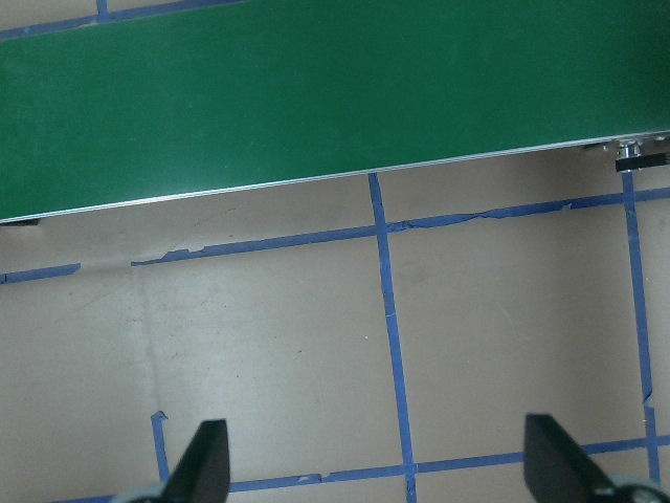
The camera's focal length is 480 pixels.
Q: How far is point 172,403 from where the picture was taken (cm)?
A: 49.6 cm
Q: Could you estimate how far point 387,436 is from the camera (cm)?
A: 48.9 cm
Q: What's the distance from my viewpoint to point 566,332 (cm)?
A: 47.8 cm
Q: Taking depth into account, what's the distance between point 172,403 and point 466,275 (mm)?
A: 326 mm
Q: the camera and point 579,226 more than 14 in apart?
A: yes
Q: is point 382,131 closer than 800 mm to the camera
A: yes
